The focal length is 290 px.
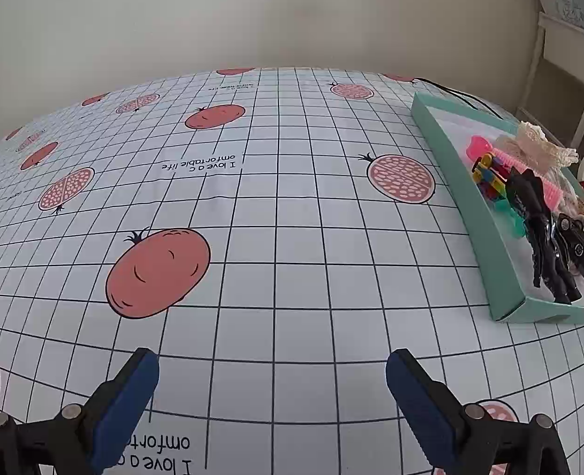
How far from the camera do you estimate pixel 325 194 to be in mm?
211

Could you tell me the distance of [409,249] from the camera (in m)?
0.175

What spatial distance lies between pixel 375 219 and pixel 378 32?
0.445 m

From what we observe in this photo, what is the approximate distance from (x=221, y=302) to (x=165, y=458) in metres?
0.086

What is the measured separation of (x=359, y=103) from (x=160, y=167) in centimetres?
26.3

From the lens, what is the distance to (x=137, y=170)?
0.768 feet

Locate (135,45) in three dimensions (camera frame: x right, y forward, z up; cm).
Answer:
(-29.9, 42.0, 40.2)

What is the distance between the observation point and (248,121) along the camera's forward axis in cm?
29.6

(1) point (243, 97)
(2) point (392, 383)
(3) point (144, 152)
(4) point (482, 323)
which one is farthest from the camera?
(1) point (243, 97)

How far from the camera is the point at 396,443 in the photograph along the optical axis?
9.7 cm

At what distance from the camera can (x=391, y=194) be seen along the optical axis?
21.4 centimetres

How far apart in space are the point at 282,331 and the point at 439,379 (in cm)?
8.5

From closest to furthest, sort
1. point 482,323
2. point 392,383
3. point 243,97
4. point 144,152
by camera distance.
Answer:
point 392,383 < point 482,323 < point 144,152 < point 243,97

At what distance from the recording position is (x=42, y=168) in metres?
0.255

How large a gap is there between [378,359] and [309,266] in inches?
2.57

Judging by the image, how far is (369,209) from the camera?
20.1 centimetres

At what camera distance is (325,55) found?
45.8cm

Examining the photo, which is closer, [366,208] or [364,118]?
[366,208]

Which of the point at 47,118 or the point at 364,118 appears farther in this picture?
the point at 47,118

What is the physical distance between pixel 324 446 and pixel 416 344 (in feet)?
0.226

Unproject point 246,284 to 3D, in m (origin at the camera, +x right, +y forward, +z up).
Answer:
(-0.025, 0.155, -0.026)

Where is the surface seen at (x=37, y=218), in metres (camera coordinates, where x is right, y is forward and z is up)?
(-0.241, 0.193, 0.026)
